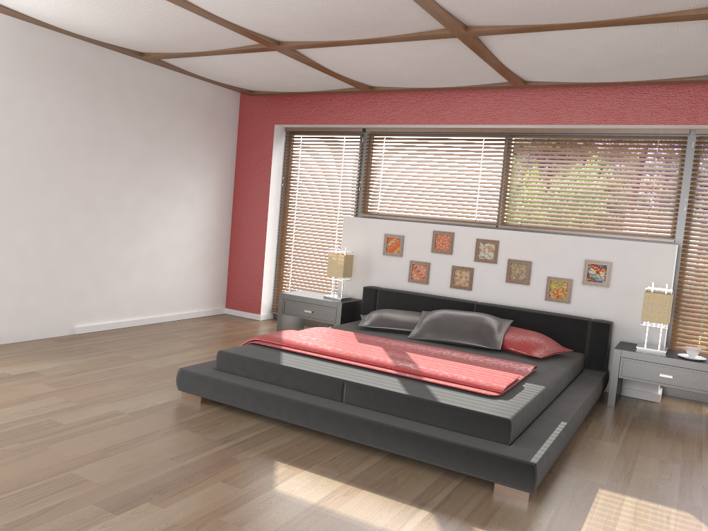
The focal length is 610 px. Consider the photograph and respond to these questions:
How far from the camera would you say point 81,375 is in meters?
4.08

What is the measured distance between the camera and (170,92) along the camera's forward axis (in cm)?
586

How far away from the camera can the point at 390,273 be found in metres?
5.75

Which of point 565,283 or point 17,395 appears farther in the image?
point 565,283

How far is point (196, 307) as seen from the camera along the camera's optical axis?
649 cm

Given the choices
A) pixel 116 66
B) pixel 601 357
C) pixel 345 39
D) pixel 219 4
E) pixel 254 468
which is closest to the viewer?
pixel 254 468

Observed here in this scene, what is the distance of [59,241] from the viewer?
5.03 m

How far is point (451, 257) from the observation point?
545 centimetres

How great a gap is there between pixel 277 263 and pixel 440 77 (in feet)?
9.48

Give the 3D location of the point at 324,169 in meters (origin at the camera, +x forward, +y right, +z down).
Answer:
(6.40, -0.31, -1.01)

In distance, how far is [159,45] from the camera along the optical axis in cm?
455

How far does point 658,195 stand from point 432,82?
2.01 meters

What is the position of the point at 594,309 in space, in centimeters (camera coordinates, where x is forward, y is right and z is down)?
(487, 191, 35)

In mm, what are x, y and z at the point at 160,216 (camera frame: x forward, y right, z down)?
(5928, -1868, -478)

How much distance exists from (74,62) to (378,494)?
4215 mm

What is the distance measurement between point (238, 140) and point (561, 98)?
3.42 meters

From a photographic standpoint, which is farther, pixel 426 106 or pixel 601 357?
pixel 426 106

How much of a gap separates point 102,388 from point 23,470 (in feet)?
4.04

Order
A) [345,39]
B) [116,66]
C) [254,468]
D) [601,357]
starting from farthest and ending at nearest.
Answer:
[116,66] > [601,357] > [345,39] > [254,468]

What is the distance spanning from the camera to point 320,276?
646 centimetres

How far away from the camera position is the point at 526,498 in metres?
2.75

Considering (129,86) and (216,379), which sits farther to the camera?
(129,86)

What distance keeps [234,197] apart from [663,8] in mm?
4735
